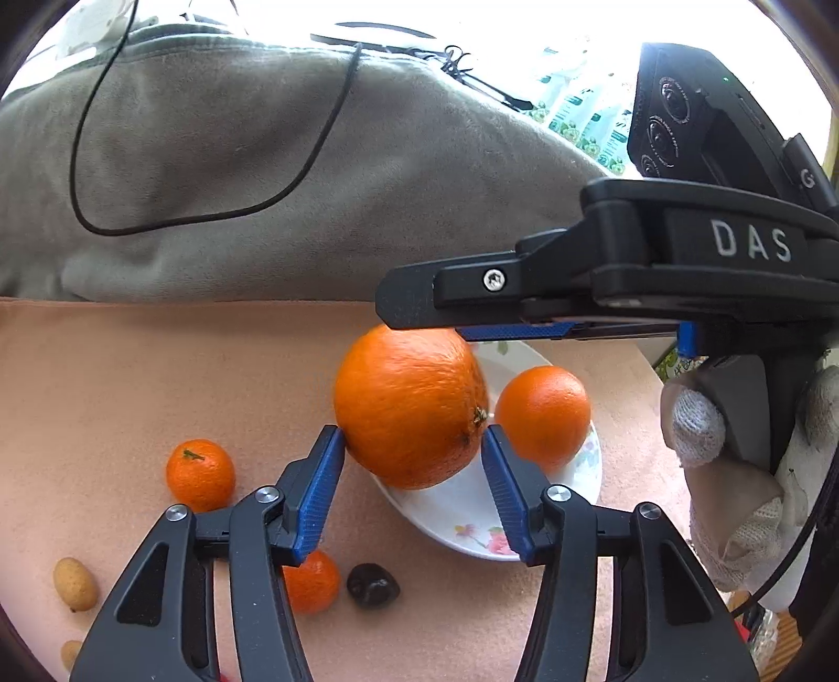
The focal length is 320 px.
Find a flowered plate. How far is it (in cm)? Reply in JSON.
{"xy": [455, 512], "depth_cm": 15.5}
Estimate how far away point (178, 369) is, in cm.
16.6
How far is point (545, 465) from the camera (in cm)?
16.8
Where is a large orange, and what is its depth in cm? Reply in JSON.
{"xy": [412, 403], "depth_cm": 10.7}
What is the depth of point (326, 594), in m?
0.10
